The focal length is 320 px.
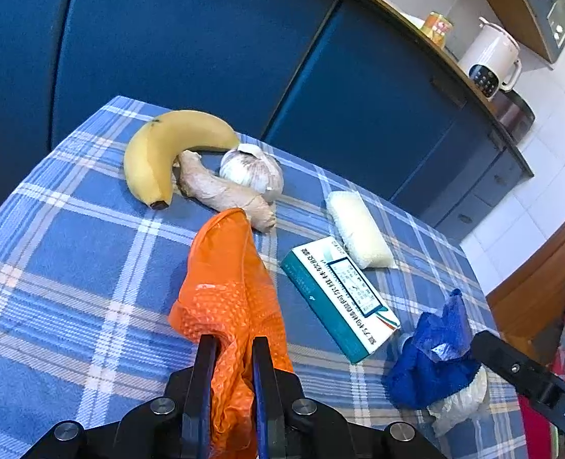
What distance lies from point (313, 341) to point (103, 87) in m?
0.449

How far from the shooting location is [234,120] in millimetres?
531

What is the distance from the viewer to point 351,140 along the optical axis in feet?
2.179

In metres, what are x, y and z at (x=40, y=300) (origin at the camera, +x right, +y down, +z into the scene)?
(-0.121, 0.034, 0.122)

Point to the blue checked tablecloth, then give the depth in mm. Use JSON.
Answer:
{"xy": [39, 302], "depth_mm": 121}

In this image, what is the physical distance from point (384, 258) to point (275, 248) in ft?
0.356

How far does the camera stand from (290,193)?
11.98 inches

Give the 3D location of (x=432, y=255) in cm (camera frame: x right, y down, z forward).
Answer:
(20.0, 2.9, 38.3)

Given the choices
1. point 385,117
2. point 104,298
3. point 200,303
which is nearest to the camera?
point 200,303

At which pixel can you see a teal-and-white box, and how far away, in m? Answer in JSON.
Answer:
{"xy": [339, 296], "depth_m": 0.208}

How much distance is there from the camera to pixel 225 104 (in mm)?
501

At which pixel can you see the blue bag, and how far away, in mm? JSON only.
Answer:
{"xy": [432, 357], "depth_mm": 191}

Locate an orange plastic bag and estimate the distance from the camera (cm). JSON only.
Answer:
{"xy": [228, 281], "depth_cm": 12.2}

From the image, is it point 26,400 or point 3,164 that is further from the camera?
point 3,164

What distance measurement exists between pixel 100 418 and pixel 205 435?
79 mm

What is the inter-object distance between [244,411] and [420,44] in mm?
674

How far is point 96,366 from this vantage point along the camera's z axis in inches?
4.63

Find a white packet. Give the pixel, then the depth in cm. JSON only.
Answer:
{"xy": [359, 230], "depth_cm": 27.9}

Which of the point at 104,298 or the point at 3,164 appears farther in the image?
the point at 3,164

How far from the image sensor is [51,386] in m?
0.099

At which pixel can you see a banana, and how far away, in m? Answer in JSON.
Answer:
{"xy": [151, 153], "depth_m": 0.200}

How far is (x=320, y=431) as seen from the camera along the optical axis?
63 mm

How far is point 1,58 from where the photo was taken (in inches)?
10.23
